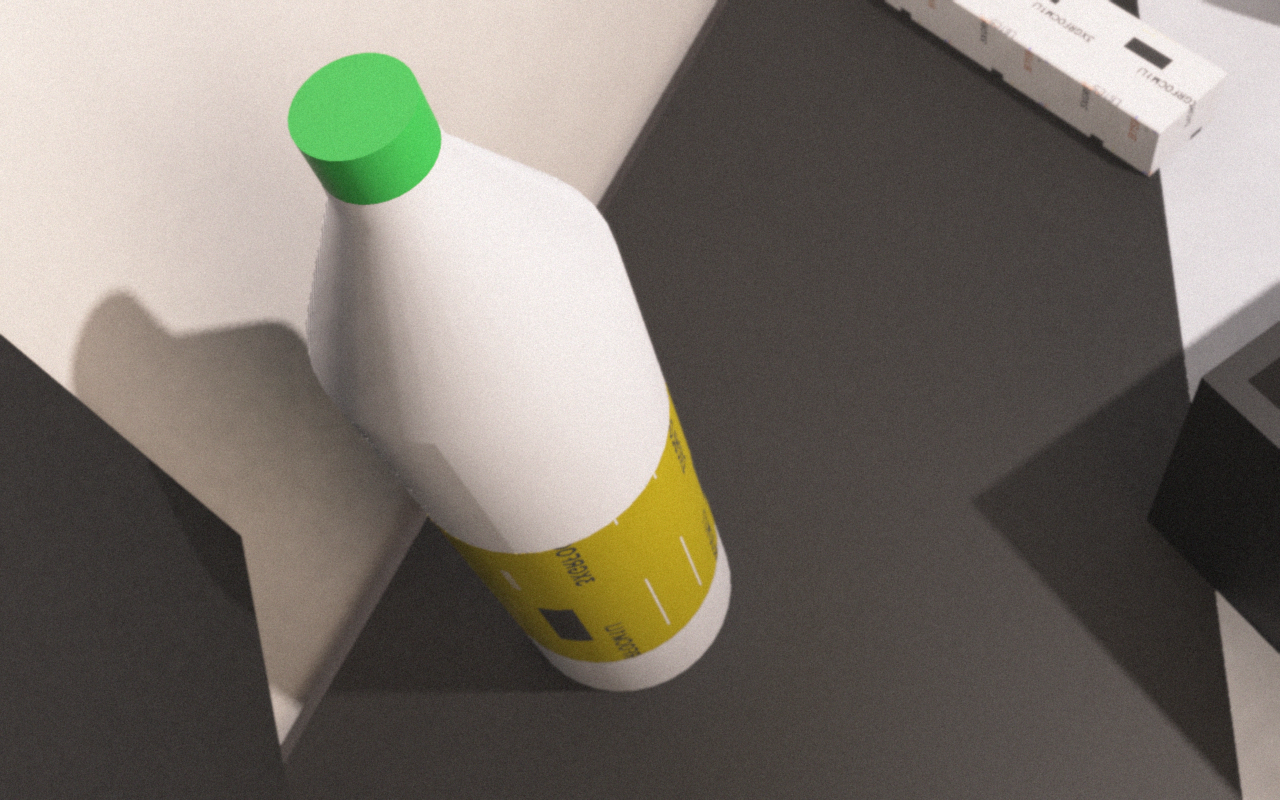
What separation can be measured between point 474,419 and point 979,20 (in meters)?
0.40

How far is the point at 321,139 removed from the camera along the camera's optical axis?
0.29 m

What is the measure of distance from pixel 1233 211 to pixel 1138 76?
0.07 m

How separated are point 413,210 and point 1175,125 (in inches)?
16.15

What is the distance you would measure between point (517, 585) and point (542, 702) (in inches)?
4.97

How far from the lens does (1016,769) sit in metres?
0.50

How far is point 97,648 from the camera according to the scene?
349 millimetres

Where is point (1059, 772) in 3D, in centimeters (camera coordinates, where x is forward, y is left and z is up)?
(49.4, -15.6, -13.8)

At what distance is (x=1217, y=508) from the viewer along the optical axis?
0.47 m

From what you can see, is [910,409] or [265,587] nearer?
[265,587]

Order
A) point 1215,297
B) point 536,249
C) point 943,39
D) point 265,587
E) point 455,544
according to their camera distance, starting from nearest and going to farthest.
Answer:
point 536,249 < point 455,544 < point 265,587 < point 1215,297 < point 943,39

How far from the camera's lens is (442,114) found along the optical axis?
534mm

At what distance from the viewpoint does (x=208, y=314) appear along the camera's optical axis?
1.472 ft

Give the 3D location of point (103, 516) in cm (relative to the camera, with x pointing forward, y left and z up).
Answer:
(38.2, 15.4, -3.3)

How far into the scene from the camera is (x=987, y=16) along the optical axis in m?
0.62

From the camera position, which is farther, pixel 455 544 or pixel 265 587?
pixel 265 587

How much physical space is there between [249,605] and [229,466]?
5.2 centimetres

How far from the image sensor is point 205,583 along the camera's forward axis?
1.439 ft

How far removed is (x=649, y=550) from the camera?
0.44 m

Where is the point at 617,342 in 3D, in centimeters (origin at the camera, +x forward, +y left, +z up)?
(35.2, 0.6, 1.5)

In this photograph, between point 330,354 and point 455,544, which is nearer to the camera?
point 330,354

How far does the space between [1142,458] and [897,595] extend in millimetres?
116

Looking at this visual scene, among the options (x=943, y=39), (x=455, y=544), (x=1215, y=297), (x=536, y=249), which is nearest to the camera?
(x=536, y=249)
